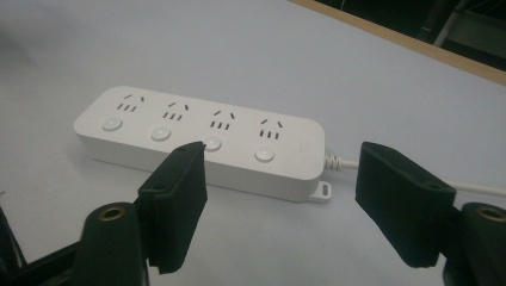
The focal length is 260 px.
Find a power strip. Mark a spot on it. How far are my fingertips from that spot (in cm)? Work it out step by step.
Where the fingertips would meet: at (273, 157), depth ≈ 11.2 cm
Power strip: at (264, 145), depth ≈ 20.7 cm
Forward = object depth − fingertip depth = 20.7 − 11.2 = 9.5 cm
Right of the fingertips ≈ 0.0 cm
Down from the fingertips ≈ -0.4 cm
Straight-line distance = √(forward² + right² + down²) = √(9.5² + 0.0² + (-0.4)²) = 9.5 cm
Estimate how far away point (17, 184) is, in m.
0.20
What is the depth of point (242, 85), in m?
0.31
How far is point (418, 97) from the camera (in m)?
0.32
